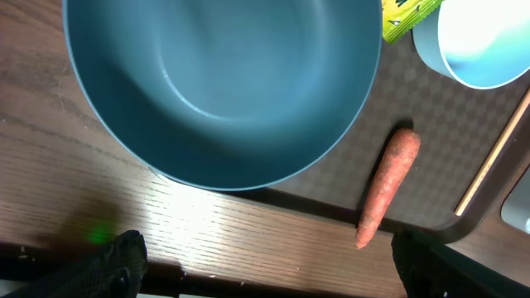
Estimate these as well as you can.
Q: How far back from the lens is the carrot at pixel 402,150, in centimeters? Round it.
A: around 26 centimeters
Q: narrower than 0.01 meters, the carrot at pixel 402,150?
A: no
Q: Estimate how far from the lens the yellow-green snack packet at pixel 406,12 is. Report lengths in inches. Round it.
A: around 8 inches
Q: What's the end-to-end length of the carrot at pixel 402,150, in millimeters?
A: around 131 millimeters
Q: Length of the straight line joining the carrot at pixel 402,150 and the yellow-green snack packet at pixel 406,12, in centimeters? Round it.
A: around 12 centimeters
